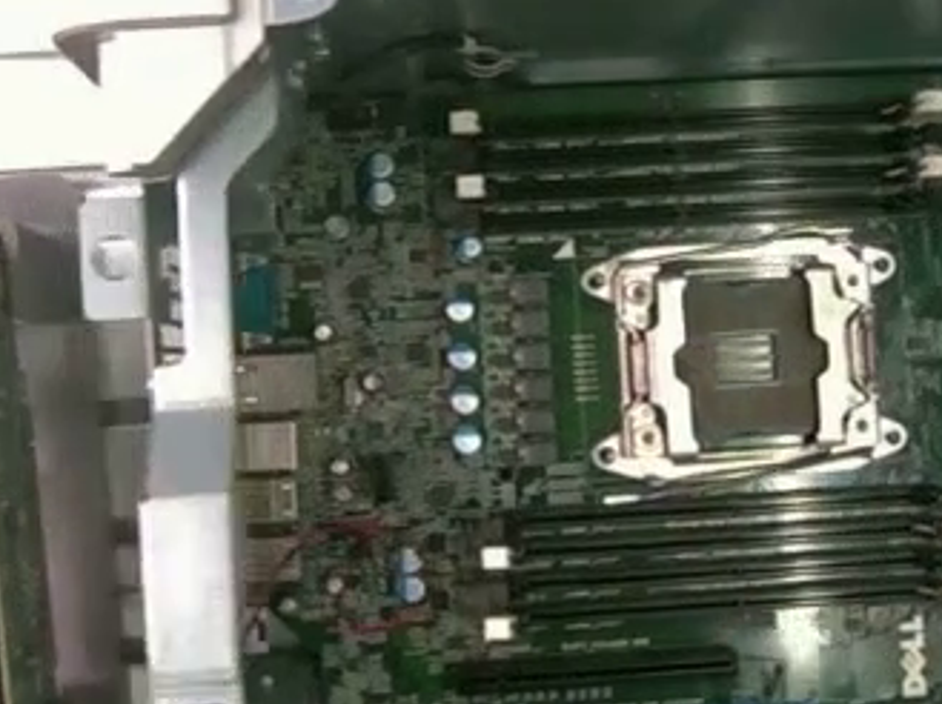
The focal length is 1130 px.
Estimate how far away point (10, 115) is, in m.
0.377
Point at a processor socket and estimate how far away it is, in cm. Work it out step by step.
Location: (745, 339)
Edges: (622, 367), (873, 350)
Span in pixels = √((873 - 622)² + (367 - 350)²) = 252 px
Actual span ≈ 8.2 cm
Distance = focal length · actual span / span in pixels = 1130 · 8.2 / 252 = 36.8 cm
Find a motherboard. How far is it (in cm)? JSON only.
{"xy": [651, 390], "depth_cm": 35.7}
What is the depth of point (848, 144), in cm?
36.1
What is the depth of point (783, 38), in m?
0.312
